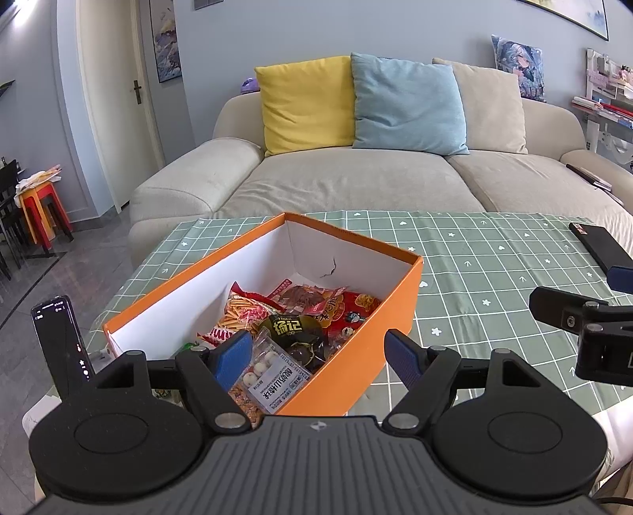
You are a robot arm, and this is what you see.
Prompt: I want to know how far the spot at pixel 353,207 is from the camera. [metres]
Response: approx. 0.691 m

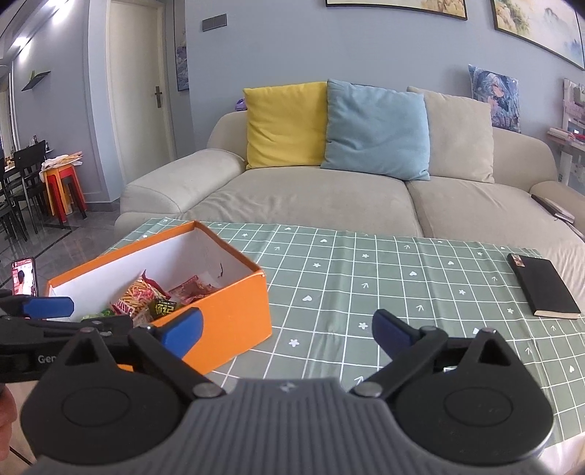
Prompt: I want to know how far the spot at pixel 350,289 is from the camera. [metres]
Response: approx. 0.458 m

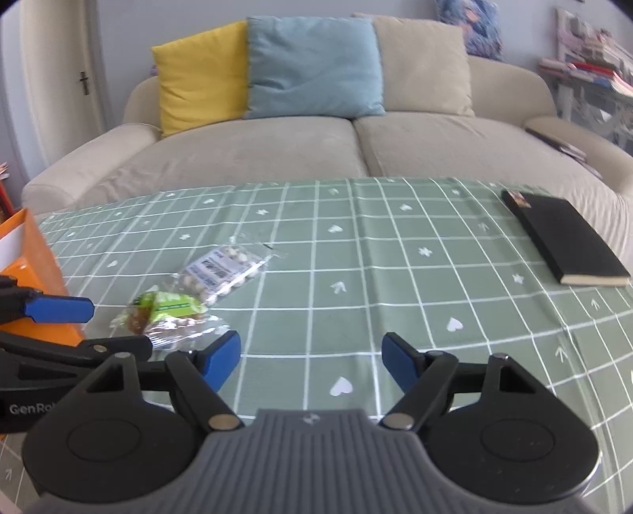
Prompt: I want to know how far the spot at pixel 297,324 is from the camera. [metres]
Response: approx. 0.233 m

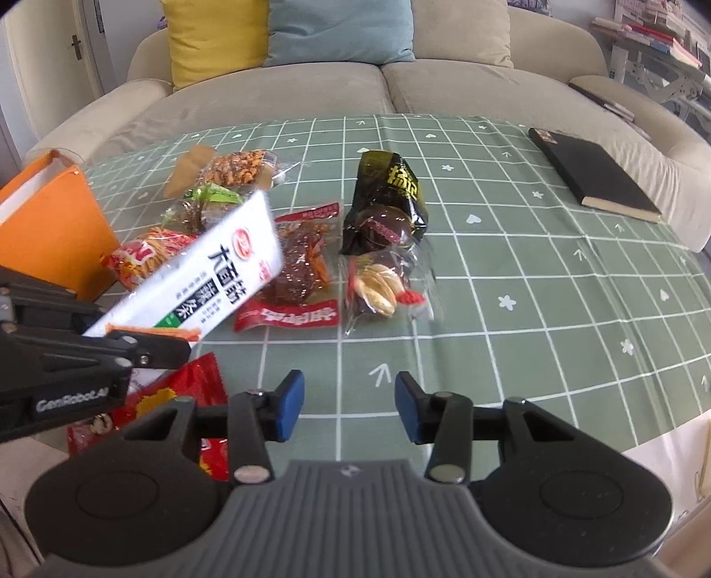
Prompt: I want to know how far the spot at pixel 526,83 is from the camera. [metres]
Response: approx. 0.617 m

